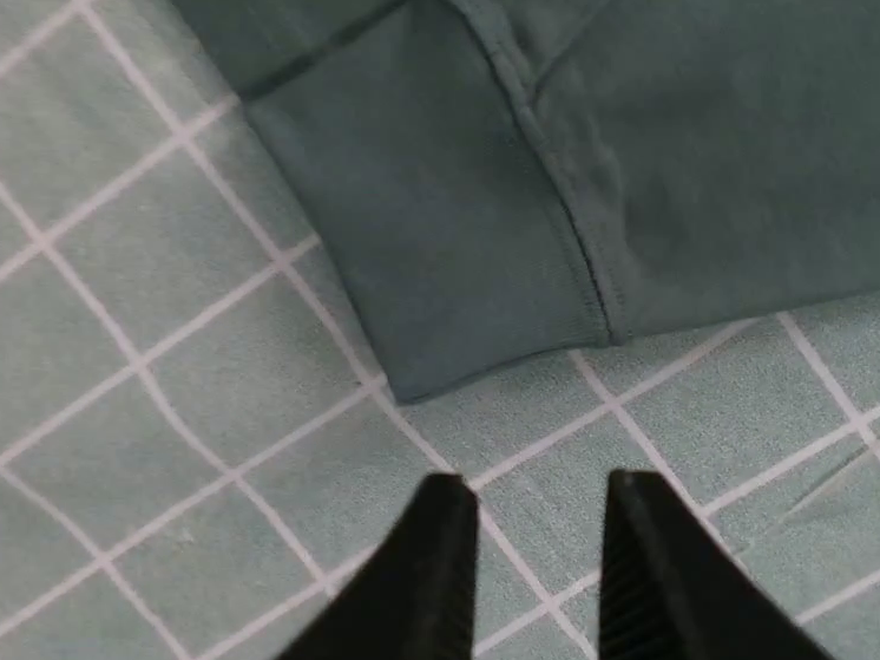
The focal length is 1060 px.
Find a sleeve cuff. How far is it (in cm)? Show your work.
Position in the image: (442, 233)
Edge pixels: (345, 47), (513, 361)
Span in pixels = sqrt((513 - 345)**2 + (361 - 47)**2) = 356 px
Real span ~ 8.5 cm
Depth = focal length * real span / span in pixels = 1060 * 8.5 / 356 = 25.3 cm
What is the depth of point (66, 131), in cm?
26.6
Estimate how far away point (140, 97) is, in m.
0.262
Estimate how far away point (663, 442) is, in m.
0.272
